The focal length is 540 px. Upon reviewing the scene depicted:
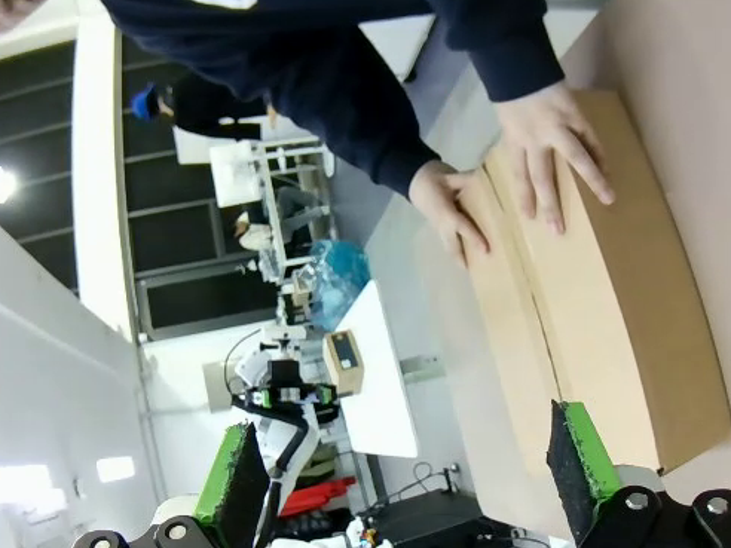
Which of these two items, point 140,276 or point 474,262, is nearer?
point 474,262

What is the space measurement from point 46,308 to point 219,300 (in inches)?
82.84

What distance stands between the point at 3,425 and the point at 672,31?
123.38 inches

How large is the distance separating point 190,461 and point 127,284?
1807mm

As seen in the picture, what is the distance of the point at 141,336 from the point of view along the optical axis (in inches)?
195.03

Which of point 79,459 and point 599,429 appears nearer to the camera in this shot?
point 599,429

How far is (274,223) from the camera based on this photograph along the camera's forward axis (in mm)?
4378

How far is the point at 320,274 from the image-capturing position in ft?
12.444

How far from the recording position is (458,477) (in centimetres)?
292.4

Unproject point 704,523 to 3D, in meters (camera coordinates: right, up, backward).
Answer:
(0.065, -0.047, -0.081)

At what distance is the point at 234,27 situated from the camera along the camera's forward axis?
1.899 feet

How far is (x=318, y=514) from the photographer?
4068 millimetres

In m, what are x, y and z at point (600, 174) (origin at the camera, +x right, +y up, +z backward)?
(0.200, 0.087, -0.429)

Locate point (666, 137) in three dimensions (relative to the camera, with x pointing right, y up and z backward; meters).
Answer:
(0.277, 0.130, -0.437)

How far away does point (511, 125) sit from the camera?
472 millimetres

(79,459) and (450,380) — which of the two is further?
(79,459)

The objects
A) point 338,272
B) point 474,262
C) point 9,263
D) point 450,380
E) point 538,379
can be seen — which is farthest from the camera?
point 338,272

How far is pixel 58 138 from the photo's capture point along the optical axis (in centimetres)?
463.1

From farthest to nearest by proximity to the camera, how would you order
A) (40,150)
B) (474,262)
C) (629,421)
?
(40,150) → (474,262) → (629,421)

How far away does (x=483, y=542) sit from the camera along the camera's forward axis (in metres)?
2.331

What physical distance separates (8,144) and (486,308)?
17.993 feet

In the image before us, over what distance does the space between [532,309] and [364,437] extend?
172.9 cm

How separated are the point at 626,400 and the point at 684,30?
32.8cm
